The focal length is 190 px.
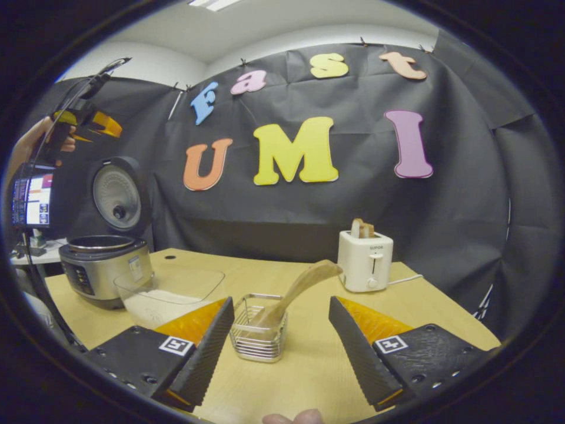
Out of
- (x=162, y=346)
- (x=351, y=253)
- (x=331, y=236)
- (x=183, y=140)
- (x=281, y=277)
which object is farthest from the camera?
(x=183, y=140)

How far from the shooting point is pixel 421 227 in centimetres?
56.1

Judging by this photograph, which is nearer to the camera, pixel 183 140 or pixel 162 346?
pixel 162 346

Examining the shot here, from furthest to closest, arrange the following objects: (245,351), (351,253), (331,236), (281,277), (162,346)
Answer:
(331,236) > (281,277) > (351,253) > (245,351) > (162,346)

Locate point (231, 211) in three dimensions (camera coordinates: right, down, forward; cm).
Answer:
(-22.6, -0.8, 83.7)

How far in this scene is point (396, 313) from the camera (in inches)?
12.54

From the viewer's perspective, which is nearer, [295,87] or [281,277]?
[281,277]

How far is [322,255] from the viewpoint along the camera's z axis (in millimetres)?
704

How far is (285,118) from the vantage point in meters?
0.755

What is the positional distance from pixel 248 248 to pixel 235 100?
92.2 cm

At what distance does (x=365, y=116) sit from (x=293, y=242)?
62.3 cm

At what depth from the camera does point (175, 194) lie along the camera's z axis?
0.996 metres

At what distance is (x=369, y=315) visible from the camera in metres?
0.099

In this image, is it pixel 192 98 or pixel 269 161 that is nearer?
pixel 269 161

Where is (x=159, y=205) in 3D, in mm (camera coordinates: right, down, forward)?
(-789, -65, 1066)

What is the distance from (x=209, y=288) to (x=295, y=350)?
0.339m

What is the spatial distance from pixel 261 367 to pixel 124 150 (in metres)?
1.477

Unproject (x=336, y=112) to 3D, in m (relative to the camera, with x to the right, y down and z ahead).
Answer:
(0.216, -0.451, 0.657)

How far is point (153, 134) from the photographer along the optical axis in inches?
42.06

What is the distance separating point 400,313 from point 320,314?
0.188 m

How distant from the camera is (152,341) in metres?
0.054

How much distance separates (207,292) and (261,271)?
233 millimetres

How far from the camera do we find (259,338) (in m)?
0.207
